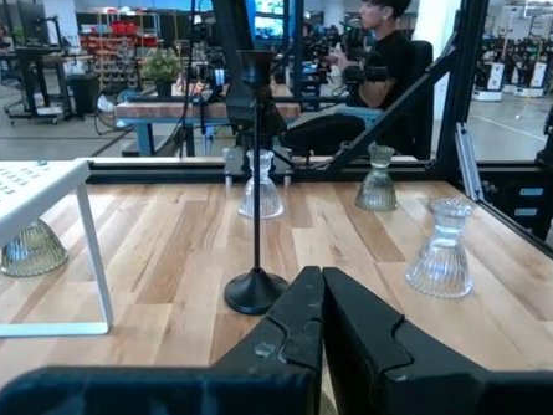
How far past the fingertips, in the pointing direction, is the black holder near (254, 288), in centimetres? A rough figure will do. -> Roughly 26 centimetres.
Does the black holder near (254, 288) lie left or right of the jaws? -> Left.
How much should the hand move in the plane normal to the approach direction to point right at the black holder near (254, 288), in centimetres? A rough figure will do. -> Left 5 centimetres, then down 14 centimetres.
